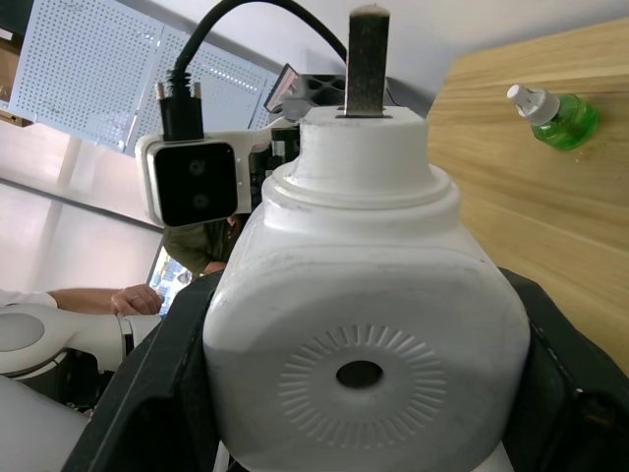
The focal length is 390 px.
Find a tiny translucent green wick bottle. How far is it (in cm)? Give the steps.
Position in the image: (564, 120)
Edge pixels: (546, 143), (555, 94)
Size in the image = √((555 - 546)² + (143 - 94)²) = 50 px
Real size ≈ 4.3 cm
Depth = focal length × real size / size in the image = 390 × 4.3 / 50 = 33.5 cm
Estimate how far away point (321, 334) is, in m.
0.06
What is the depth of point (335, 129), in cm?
6.1
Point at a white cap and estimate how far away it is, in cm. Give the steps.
Position in the image: (538, 105)
Edge pixels: (511, 87), (553, 116)
Size in the image = √((553 - 511)² + (116 - 87)²) = 51 px
Real size ≈ 4.5 cm
Depth = focal length × real size / size in the image = 390 × 4.5 / 51 = 34.4 cm
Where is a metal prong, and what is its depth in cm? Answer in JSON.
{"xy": [368, 20], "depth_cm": 6.4}
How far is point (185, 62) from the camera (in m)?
0.17
